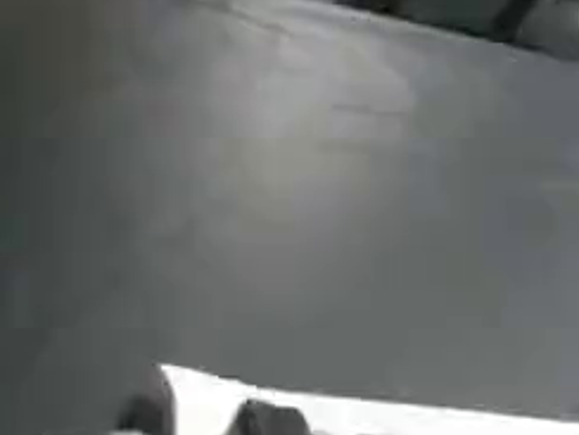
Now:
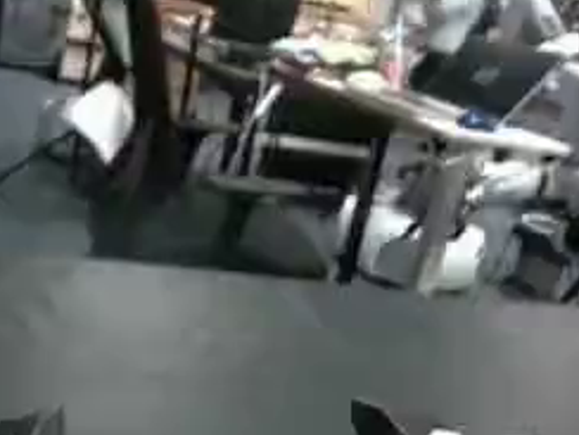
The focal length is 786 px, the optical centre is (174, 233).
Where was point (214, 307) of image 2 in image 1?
out of view
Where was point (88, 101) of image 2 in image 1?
out of view
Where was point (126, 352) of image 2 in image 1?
out of view
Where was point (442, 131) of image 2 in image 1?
out of view
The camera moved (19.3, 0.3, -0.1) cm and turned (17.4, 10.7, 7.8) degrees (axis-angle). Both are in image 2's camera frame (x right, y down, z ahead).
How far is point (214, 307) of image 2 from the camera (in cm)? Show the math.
Same point in image 1: out of view, so can't triangulate
Depth by eye ≈ 54.1 cm
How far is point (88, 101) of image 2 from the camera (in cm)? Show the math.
Same point in image 1: out of view, so can't triangulate
Depth by eye ≈ 348.1 cm
